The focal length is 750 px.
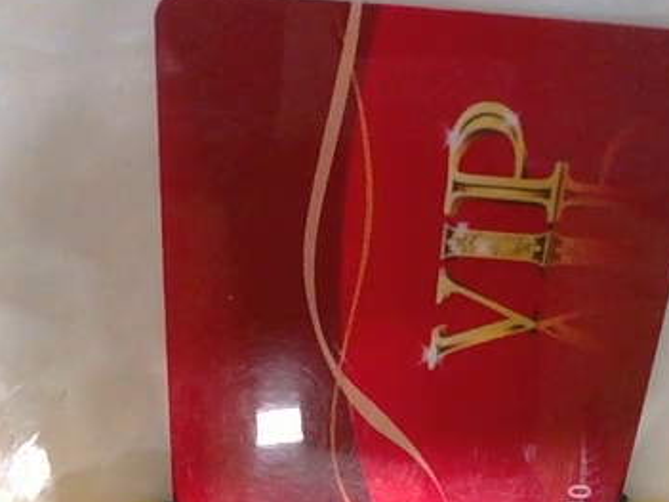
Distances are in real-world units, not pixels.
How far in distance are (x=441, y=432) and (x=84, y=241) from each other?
4.4 centimetres

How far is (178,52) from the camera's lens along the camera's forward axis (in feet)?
0.239

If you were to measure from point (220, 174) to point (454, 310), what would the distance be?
28mm

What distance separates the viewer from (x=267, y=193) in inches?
3.02

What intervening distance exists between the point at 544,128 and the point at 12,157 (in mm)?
53

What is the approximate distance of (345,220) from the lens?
7.7cm

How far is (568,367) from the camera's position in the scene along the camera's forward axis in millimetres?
82

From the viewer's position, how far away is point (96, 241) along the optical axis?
80mm

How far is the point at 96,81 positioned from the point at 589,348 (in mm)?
58

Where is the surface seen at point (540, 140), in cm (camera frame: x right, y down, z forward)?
(2.0, -1.1, 7.3)

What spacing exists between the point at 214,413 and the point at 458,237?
0.113 feet

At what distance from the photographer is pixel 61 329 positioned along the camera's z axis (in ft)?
0.277

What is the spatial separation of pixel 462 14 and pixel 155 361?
0.163 ft

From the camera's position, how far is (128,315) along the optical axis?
0.274 feet

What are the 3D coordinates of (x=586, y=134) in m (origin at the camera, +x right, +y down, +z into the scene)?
(0.025, -0.012, 0.073)

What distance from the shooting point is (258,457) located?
0.290 feet

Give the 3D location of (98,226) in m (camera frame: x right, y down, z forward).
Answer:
(-0.024, -0.003, 0.080)

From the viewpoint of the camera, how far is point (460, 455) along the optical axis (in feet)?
0.285
